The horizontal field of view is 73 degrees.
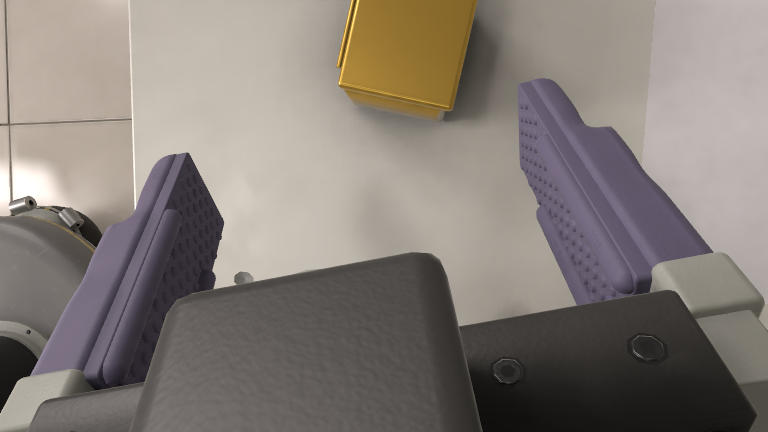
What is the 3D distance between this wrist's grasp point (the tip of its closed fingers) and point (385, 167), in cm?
9.5

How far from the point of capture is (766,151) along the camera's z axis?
0.782ft

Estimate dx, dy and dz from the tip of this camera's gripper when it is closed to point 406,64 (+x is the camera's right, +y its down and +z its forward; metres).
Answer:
(0.016, -0.044, 0.056)

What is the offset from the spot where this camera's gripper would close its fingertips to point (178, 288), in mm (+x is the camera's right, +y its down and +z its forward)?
(-43, 35, -29)

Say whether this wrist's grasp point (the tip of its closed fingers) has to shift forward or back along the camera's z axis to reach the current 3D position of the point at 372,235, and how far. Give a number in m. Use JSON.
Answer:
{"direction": "forward", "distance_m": 0.096}

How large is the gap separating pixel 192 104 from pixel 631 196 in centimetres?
21.9

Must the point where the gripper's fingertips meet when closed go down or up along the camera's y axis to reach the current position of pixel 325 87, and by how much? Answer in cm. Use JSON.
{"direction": "up", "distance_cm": 4.5}

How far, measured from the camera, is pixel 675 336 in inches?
2.64

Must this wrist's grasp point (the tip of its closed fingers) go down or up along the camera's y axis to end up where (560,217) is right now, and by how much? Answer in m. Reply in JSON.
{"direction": "down", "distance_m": 0.018}

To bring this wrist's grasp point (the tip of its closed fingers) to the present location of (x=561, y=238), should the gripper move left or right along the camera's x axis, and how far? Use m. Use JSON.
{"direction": "right", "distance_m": 0.051}

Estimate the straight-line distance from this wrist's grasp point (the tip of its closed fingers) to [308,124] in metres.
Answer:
0.106

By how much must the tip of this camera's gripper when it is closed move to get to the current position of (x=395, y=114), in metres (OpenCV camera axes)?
(0.013, -0.031, 0.094)

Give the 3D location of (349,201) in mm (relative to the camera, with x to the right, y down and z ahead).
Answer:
(-17, -7, 254)

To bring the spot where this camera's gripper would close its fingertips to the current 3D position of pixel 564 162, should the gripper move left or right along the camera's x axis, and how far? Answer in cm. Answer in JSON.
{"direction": "right", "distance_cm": 4.7}

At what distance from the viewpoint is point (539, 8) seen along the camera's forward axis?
0.807 ft

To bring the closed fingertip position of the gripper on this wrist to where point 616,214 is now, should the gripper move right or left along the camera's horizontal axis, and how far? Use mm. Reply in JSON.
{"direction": "right", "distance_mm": 51}

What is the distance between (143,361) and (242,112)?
17.1 cm

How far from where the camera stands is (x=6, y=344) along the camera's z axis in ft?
2.448

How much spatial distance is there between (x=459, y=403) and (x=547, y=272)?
21.6cm

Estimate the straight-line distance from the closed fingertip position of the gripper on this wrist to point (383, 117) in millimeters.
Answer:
100
